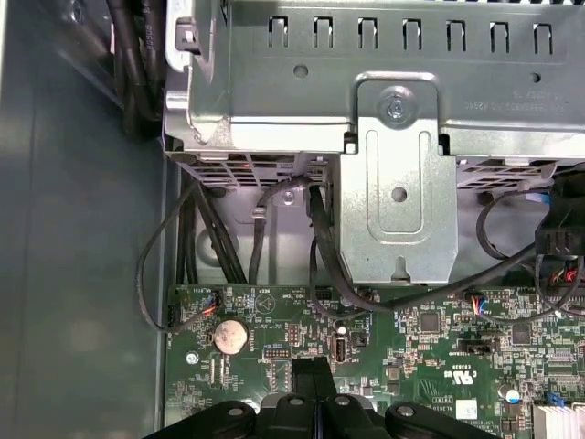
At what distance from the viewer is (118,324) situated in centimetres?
16.5

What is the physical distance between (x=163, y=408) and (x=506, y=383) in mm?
212

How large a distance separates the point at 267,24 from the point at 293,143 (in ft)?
0.169

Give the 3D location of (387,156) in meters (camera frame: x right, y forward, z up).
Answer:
(0.040, 0.149, 0.027)

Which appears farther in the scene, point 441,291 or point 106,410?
point 441,291

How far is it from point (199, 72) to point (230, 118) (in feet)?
0.161

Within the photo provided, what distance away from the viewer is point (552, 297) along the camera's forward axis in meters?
0.223

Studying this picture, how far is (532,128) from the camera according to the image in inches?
5.96

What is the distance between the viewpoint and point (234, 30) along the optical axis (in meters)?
0.150

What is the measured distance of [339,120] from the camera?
5.93 inches

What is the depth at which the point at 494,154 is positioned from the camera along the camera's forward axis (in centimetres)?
15.2

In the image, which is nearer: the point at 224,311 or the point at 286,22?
the point at 286,22

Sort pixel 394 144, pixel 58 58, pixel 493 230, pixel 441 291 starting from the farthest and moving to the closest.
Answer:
pixel 493 230
pixel 441 291
pixel 394 144
pixel 58 58

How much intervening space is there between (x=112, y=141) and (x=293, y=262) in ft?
0.427

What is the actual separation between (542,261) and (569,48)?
0.135 meters

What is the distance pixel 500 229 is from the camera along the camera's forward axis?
244mm

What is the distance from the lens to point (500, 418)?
0.221 meters

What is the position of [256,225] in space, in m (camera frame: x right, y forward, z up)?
(-0.023, 0.242, -0.001)

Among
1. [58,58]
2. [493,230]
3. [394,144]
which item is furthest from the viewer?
[493,230]

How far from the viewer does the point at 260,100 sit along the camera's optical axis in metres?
0.150

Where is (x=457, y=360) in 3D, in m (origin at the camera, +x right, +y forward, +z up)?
(0.104, 0.223, -0.085)

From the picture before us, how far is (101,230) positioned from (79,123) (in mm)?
43

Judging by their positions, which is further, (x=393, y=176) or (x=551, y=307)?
(x=551, y=307)
